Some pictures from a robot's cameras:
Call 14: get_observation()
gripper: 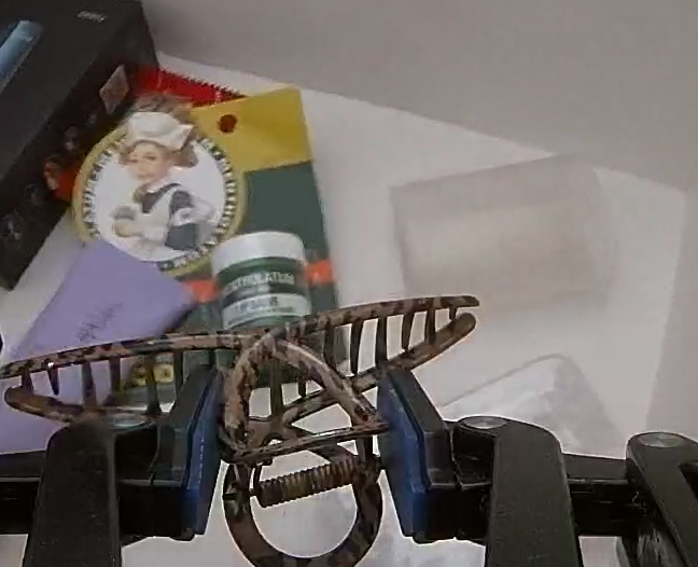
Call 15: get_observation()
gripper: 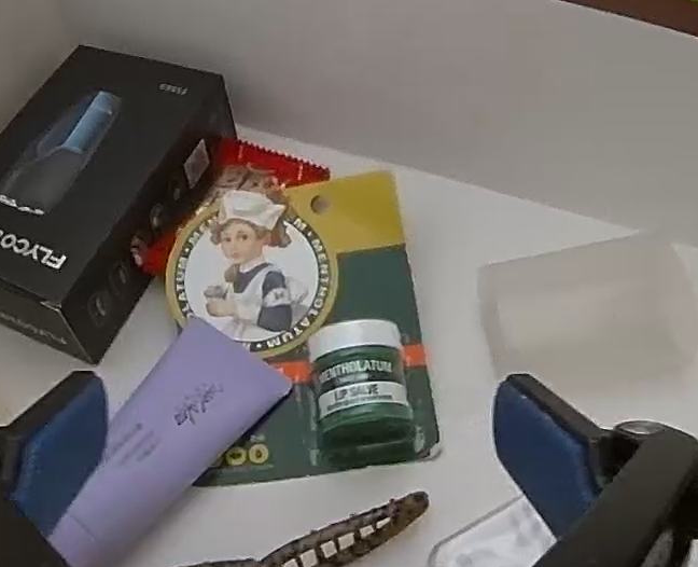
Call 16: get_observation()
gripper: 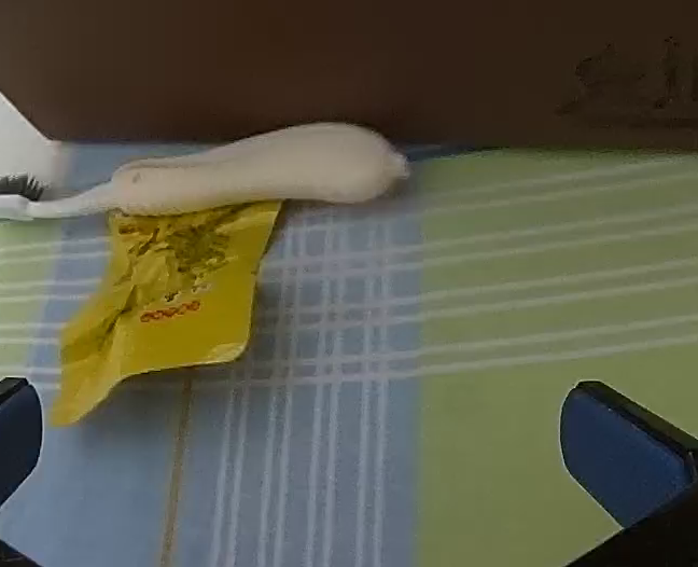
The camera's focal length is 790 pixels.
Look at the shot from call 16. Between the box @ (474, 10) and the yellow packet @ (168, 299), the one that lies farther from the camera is the yellow packet.
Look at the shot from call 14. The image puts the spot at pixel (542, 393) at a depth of 0.238 m.
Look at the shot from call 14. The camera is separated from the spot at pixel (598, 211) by 0.299 m.
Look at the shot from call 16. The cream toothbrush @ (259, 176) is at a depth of 0.256 m.
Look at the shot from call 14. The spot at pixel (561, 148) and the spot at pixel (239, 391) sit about 0.224 m from each other.
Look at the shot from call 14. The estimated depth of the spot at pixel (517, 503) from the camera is 0.080 m.
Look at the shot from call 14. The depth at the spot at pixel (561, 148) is 0.317 m.
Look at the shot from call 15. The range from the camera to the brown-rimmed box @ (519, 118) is 0.301 m.
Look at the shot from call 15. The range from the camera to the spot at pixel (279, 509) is 0.267 m.
